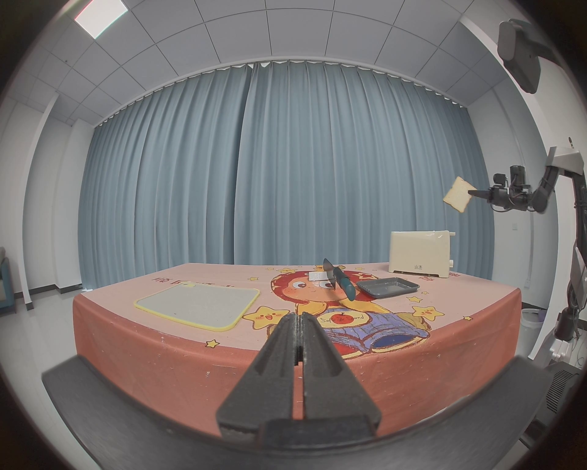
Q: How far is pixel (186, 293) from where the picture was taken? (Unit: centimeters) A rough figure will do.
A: 34 centimeters
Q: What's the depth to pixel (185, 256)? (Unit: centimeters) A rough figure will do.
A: 124 centimeters
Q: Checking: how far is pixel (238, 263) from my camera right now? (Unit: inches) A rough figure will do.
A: 47 inches
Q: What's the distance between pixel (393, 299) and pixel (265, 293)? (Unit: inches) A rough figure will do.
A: 12 inches
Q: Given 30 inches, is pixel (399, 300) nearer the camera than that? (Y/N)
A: Y
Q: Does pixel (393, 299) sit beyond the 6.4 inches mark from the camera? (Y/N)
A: Y
